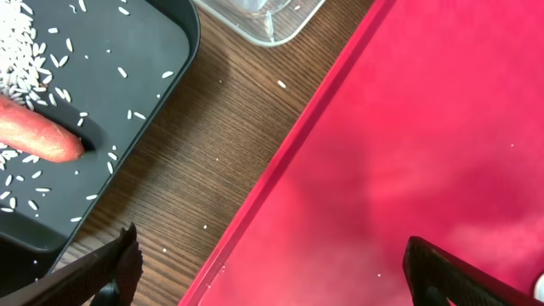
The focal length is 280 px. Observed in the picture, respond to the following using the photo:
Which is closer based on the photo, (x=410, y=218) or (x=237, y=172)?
(x=237, y=172)

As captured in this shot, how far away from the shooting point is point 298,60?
180 millimetres

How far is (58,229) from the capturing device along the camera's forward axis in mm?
172

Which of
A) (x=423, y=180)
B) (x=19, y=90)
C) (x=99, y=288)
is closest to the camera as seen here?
(x=99, y=288)

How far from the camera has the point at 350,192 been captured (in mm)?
199

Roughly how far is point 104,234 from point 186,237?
5.2 centimetres

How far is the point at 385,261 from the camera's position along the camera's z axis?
213 mm

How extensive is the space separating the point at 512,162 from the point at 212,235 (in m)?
0.237

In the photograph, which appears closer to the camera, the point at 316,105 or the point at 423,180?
the point at 316,105

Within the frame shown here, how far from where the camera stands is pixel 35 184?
0.544 ft

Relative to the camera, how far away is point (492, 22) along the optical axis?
0.192 metres

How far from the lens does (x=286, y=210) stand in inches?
7.64

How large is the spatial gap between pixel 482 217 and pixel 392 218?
3.11 inches

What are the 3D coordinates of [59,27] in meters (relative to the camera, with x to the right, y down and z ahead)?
(-0.120, -0.071, 0.154)

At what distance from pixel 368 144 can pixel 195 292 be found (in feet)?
0.531

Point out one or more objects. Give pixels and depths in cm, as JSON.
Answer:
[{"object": "black tray", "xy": [136, 76], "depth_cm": 16.4}, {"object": "carrot", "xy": [34, 135], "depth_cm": 14.3}]

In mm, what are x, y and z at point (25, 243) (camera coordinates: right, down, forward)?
(-154, 56, 171)

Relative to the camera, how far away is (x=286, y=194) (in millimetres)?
192
